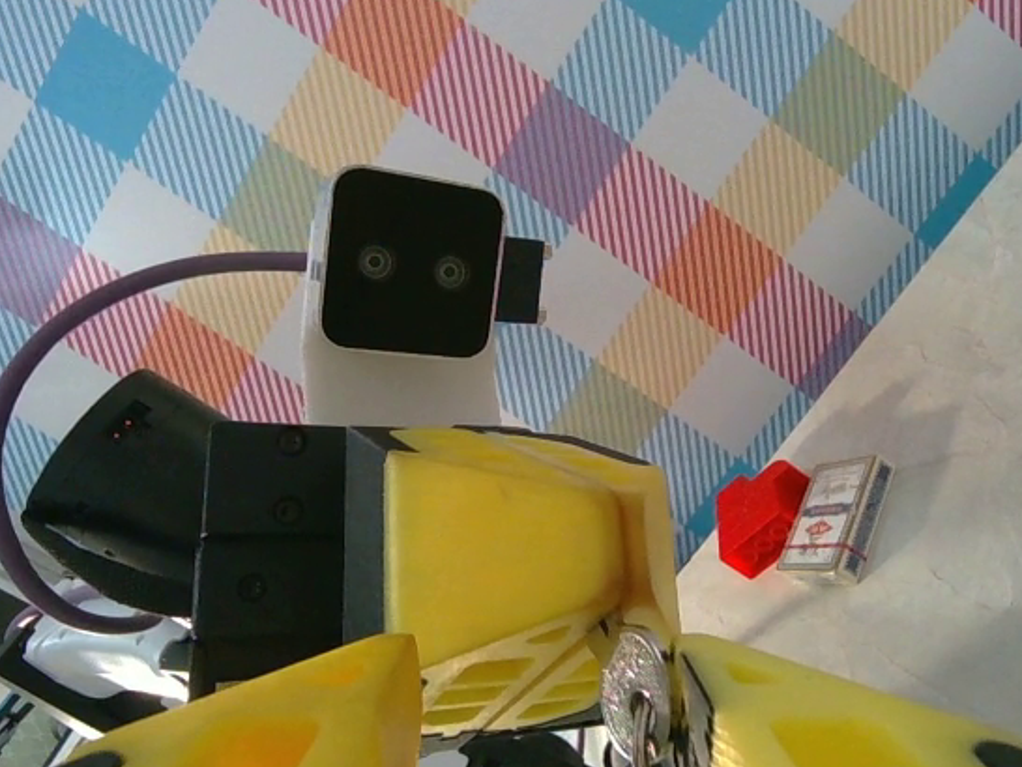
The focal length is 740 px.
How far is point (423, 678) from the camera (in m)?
0.104
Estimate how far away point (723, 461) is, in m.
0.720
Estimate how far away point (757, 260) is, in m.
0.674
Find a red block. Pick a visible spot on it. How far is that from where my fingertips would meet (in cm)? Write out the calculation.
Where the fingertips would meet: pixel (542, 670), depth: about 9.3 cm
Red block: pixel (757, 507), depth: about 55.1 cm
Ahead = object depth - fingertip depth = 55.1 - 9.3 = 45.8 cm
Right of the fingertips: about 16.9 cm
Down from the fingertips: about 5.1 cm
Total distance = sqrt(ahead^2 + right^2 + down^2) = sqrt(45.8^2 + 16.9^2 + 5.1^2) = 49.1 cm
